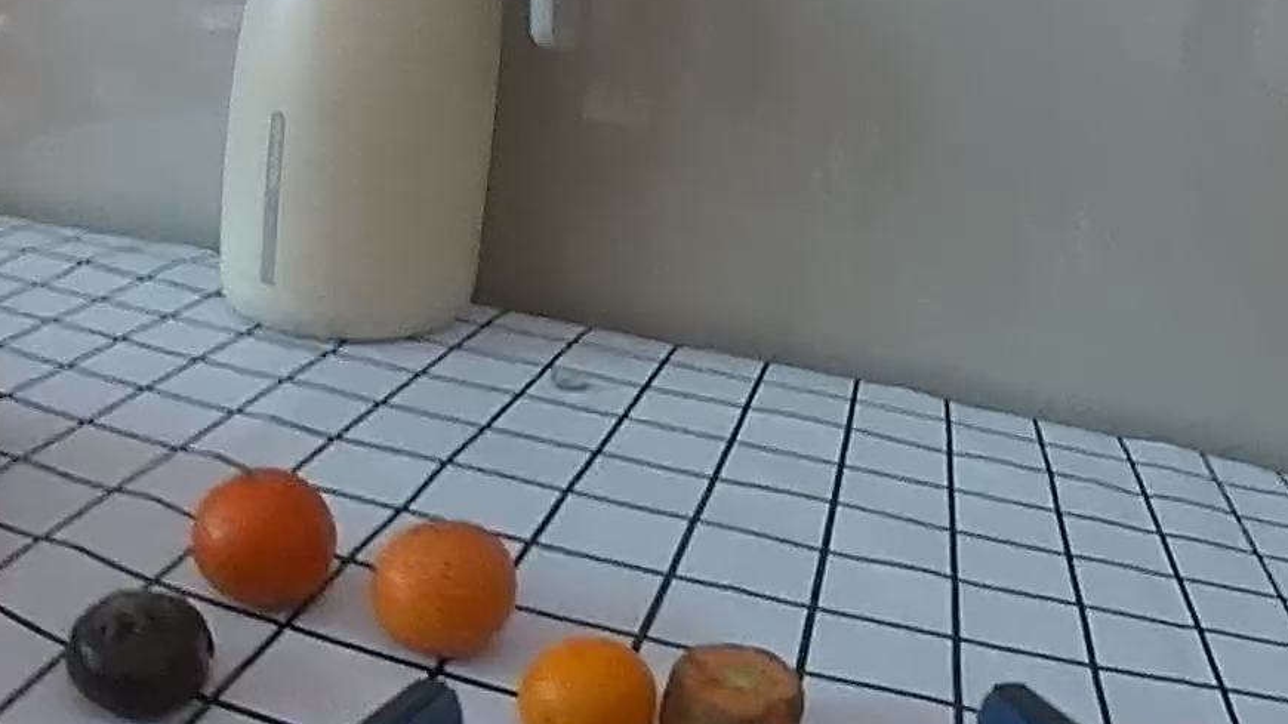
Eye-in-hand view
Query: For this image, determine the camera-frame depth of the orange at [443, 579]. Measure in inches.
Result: ~11.2 inches
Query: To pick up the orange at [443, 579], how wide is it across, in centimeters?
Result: ~4.0 centimeters
